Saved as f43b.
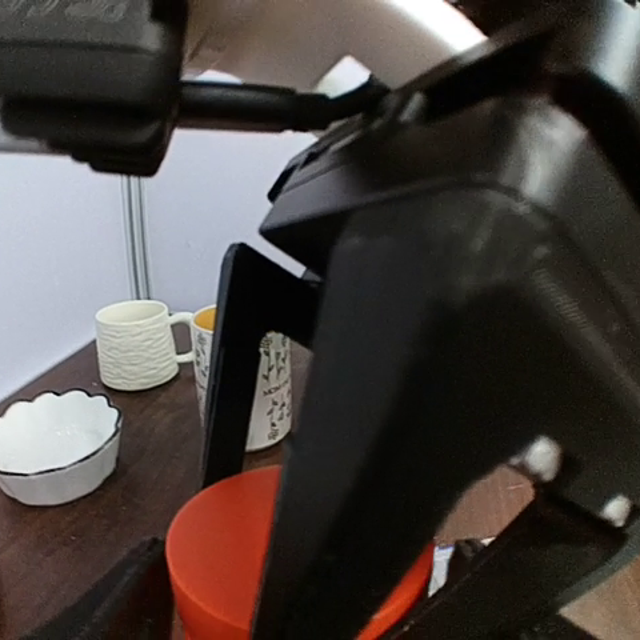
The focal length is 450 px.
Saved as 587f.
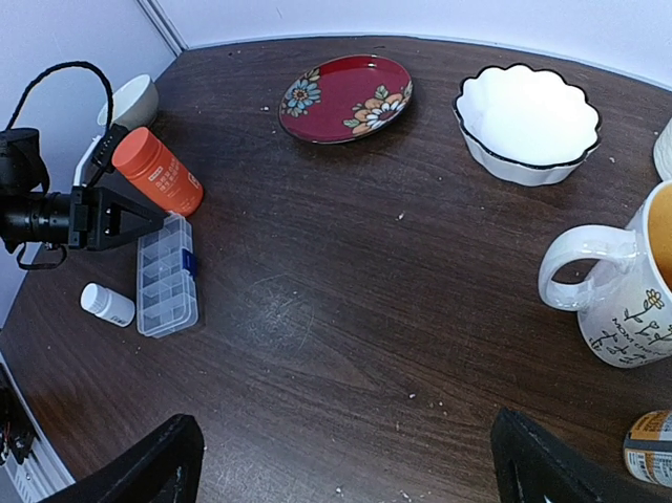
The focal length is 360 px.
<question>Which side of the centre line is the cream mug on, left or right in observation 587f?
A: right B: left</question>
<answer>A</answer>
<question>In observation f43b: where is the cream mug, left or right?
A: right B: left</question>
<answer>B</answer>
